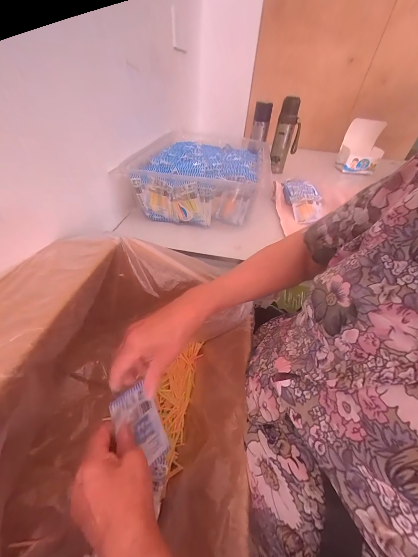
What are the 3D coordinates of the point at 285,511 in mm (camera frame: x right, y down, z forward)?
(69, 209, 198)

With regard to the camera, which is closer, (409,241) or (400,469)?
(400,469)

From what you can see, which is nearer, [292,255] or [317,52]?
[292,255]

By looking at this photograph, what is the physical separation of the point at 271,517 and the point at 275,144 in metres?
1.026

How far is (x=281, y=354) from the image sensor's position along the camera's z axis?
0.817 feet

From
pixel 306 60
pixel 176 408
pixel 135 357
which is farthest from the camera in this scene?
pixel 306 60

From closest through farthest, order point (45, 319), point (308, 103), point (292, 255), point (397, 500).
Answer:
point (397, 500) < point (45, 319) < point (292, 255) < point (308, 103)

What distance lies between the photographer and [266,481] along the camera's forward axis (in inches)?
8.43

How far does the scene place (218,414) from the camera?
30.1 centimetres

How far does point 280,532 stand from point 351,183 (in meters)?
1.337

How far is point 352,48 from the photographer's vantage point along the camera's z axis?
3.757 feet

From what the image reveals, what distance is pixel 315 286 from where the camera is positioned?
24.2cm

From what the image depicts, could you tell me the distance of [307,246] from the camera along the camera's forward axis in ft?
1.010

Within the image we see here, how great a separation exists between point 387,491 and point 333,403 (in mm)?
57

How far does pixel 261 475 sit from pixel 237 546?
0.060m

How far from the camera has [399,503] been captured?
120 millimetres

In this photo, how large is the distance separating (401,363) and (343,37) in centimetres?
167.5

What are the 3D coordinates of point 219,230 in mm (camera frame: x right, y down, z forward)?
(28, -126, 578)

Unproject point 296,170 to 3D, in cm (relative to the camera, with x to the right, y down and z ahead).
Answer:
(54.7, -67.8, 138.0)

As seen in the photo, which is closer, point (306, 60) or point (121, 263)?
point (121, 263)

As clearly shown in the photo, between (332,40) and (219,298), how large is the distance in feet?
5.106

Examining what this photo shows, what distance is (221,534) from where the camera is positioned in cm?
21.4

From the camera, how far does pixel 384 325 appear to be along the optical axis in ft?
0.526
